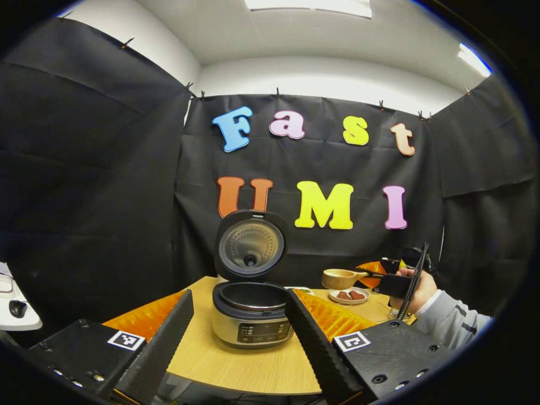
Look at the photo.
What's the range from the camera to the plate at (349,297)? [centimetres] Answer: 68.4
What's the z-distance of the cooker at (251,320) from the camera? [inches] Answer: 14.1
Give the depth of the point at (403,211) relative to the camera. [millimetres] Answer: 989
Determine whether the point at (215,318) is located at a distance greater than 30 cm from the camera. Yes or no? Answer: yes
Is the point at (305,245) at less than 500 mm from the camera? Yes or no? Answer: no
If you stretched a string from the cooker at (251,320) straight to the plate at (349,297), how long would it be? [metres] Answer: 0.513
